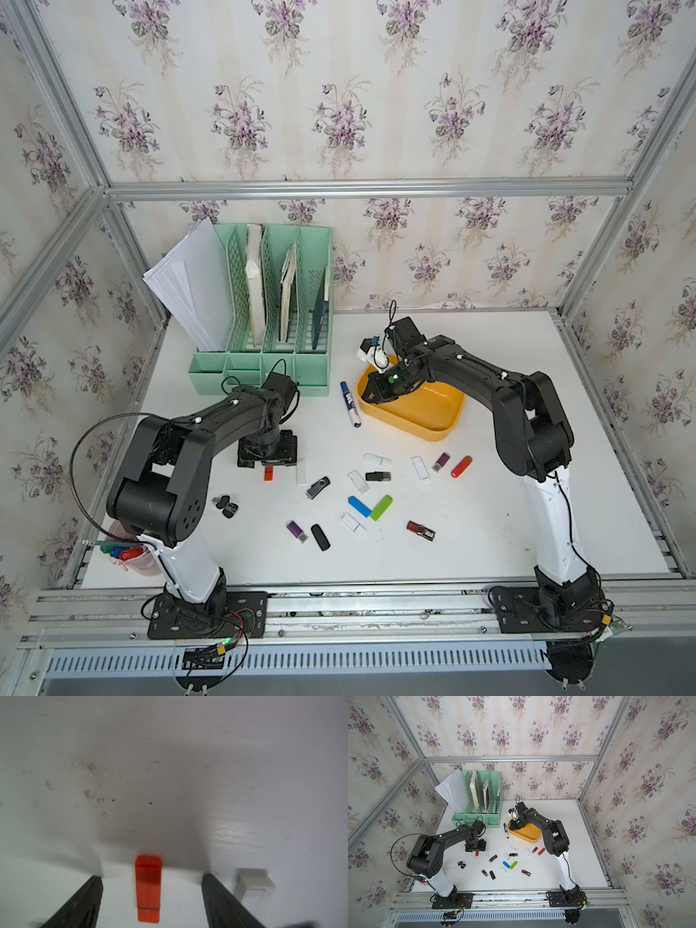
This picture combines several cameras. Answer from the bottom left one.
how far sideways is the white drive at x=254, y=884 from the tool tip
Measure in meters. The left-right offset of the white drive at x=254, y=884 with respect to the end effector is 0.062 m right.
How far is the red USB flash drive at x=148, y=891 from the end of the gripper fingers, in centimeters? The distance separating the red USB flash drive at x=148, y=891 from the fingertips is 0.7 cm.
